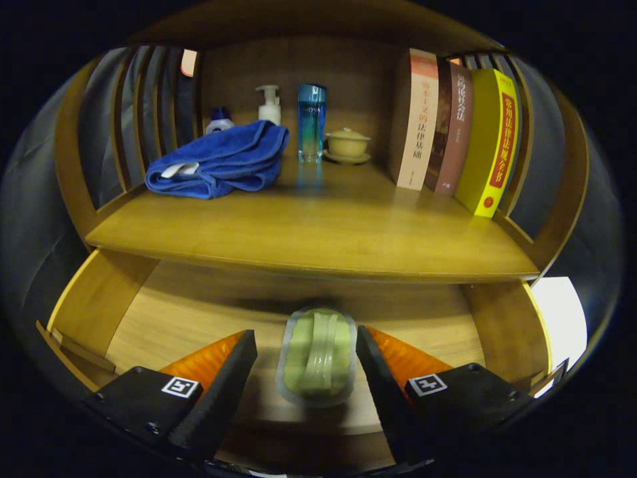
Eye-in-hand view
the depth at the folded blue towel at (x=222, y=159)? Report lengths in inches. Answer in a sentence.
The z-distance from the camera to the folded blue towel at (x=222, y=159) is 9.1 inches.
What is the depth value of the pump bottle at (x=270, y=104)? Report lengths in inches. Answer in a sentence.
Relative to the camera, the pump bottle at (x=270, y=104) sits at a depth of 13.6 inches.
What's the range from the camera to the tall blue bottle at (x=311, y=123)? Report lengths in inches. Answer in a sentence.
From the lens, the tall blue bottle at (x=311, y=123) is about 14.0 inches away.
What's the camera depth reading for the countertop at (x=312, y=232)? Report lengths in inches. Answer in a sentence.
Measured from the camera, the countertop at (x=312, y=232) is 7.4 inches away.
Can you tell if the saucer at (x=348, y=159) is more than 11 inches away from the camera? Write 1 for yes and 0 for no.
1
